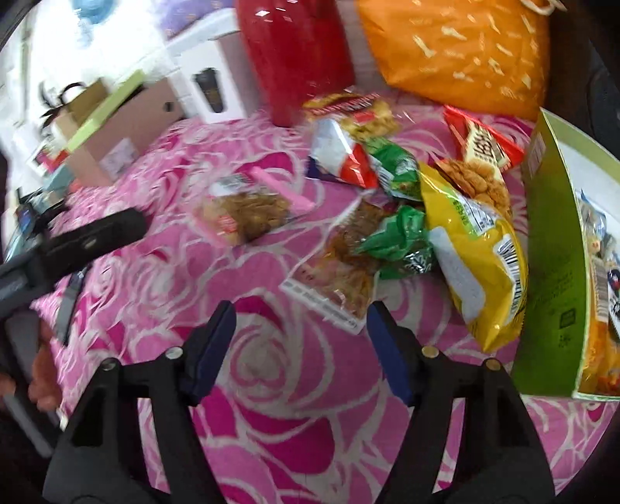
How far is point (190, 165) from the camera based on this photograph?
26.6 centimetres

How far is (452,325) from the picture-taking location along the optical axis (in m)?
0.113

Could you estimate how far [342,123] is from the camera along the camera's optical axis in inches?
7.20

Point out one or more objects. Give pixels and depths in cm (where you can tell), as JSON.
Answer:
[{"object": "yellow bag", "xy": [476, 252], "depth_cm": 8.6}, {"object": "red biscuit bag", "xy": [481, 147], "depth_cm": 12.0}, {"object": "red-white pouch", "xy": [341, 154], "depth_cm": 15.6}, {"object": "green box", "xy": [550, 271]}]

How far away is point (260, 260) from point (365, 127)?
143 mm

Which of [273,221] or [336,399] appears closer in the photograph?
[336,399]

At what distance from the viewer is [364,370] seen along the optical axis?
0.113 metres

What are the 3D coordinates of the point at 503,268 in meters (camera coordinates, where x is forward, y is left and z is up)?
(0.074, -0.086, -0.009)

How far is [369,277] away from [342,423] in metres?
0.086

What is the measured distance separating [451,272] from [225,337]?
10.8 cm

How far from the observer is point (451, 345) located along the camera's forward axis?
108 mm

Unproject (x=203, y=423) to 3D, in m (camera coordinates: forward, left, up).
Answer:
(0.110, 0.061, -0.110)

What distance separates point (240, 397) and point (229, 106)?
0.365 m

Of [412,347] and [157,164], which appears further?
[157,164]

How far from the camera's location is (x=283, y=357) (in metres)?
0.124

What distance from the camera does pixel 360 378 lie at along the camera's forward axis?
11.2cm

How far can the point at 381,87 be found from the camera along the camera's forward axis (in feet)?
0.829

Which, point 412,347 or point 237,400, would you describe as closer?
point 412,347
